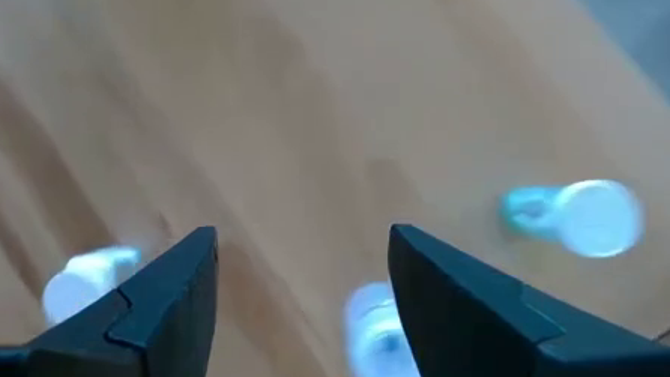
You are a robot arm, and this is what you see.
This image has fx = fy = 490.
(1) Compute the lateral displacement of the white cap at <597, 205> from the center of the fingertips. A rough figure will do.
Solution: 10 cm to the right
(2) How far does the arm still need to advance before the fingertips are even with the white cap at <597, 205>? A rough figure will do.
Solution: 6 cm
